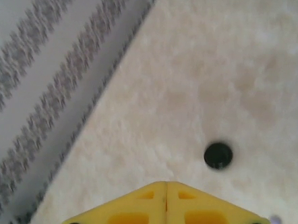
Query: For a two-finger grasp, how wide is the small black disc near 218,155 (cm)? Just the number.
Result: 4.8
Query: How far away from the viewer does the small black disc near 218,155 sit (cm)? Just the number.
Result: 43.5
